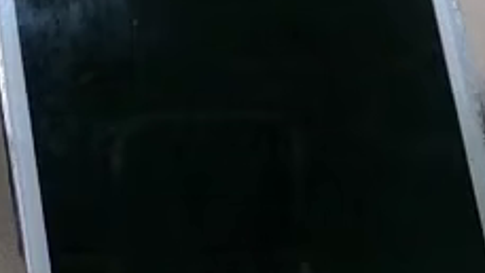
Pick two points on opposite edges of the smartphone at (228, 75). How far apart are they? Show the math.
True size ≈ 5.4 cm
Endpoints: (2, 110), (463, 39)
Size in the image = √((463 - 2)² + (110 - 39)²) = 466 px
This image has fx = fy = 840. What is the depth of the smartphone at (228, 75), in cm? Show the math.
Depth = focal length · true size / size in the image = 840 · 5.4 / 466 = 9.7 cm
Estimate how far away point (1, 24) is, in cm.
9.5
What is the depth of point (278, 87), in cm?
9.3
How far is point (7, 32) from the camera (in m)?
0.095
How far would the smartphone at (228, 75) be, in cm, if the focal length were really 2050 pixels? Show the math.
Depth = focal length · true size / size in the image = 2050 · 5.4 / 466 = 23.8 cm
